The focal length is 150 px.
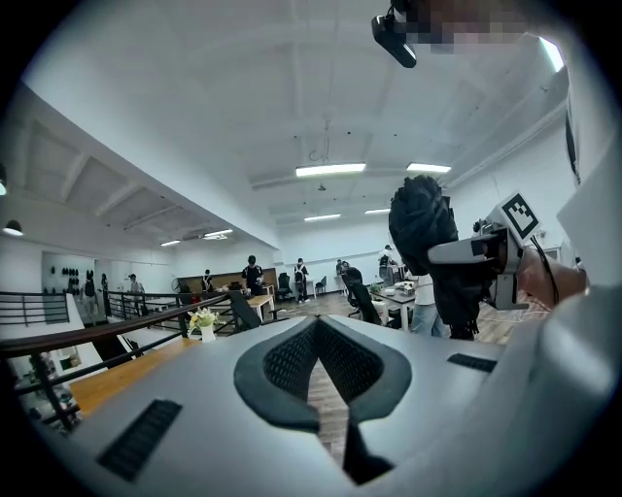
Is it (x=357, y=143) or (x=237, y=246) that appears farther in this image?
(x=237, y=246)

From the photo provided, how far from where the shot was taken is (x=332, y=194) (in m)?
4.704

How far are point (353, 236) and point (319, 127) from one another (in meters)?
4.634

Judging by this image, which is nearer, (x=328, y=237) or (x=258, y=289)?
(x=258, y=289)

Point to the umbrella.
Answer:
[424, 228]

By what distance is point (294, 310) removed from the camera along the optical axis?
4323 mm

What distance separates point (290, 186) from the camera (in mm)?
3896

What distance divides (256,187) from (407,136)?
12.392 ft

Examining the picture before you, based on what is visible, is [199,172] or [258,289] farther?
[258,289]

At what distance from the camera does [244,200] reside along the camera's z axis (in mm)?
2945

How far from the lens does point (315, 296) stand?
219.08 inches

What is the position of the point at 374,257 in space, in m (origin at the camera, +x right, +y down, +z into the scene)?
(2.701, 0.500, 6.033)

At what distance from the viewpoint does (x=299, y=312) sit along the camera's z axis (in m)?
4.064

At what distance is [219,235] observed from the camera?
16.376 feet

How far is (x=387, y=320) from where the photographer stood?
153.1 cm

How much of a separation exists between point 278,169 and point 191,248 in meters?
5.566

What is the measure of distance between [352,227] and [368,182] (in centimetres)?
239.3

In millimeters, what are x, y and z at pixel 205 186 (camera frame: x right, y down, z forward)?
(-1414, -789, 1600)
